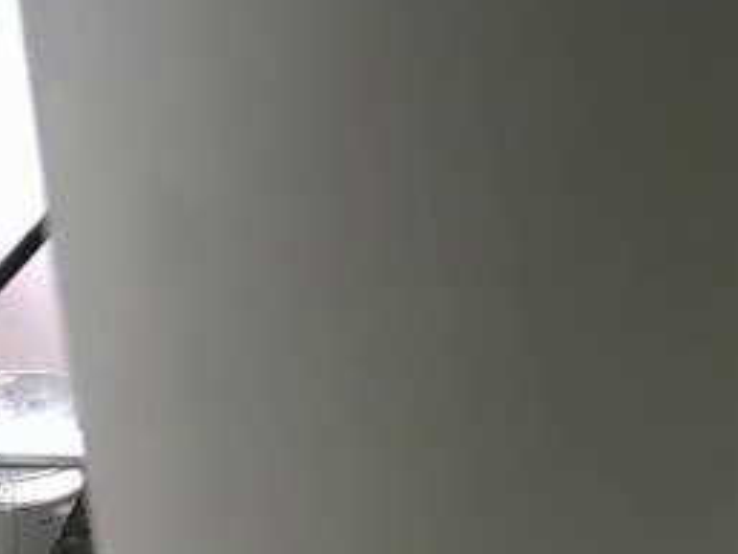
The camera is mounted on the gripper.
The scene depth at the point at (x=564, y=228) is 51 millimetres.
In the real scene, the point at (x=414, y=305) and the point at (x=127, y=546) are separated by 23 millimetres, point to point.
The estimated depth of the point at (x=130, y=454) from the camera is 62 millimetres.
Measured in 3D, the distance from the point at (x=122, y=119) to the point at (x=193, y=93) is 5 millimetres.
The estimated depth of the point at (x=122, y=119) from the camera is 56 millimetres.
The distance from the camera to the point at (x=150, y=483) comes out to 61 millimetres.
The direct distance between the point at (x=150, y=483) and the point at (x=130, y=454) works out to 2 millimetres.
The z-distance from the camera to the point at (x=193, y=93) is 54 millimetres.
